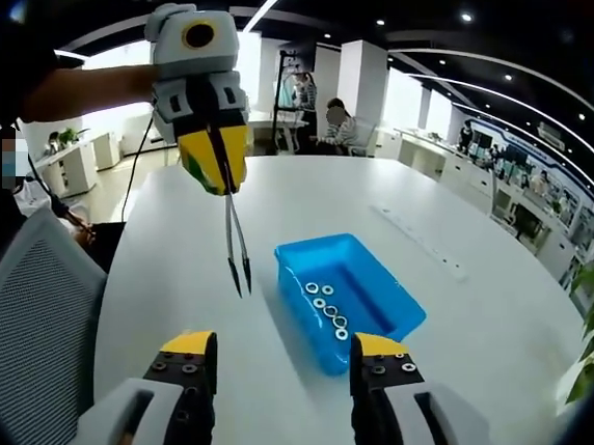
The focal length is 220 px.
Q1. How far are the container seen at (368, 296) and point (327, 227) from each other (centimetres)? No need to be exact. Digits only.
A1. 18

Q2. Depth check: which is nearer the camera, point (423, 230) or the container seen at (368, 296)?
A2. container seen at (368, 296)

Q3. What's the distance to the washers seen at (321, 303) from the camera position (centimetres)? No need to be exact. Digits only.
A3. 26

Q4. How far away does point (386, 378) sit from the point where this was shot (centimetres)? No need to be exact. Digits only.
A4. 6

Q5. Estimate the camera's range to point (122, 179). Report lengths in centimetres. No need to be exact. Digits only.
A5. 238

Q6. How distant is point (232, 417) from the washers seen at (321, 303) (centimetres)? No need to be exact. Digits only.
A6. 17

Q7. Measured from the camera, is point (232, 417) farther than point (327, 227)? Write 1 for yes and 0 for no.
A7. 0

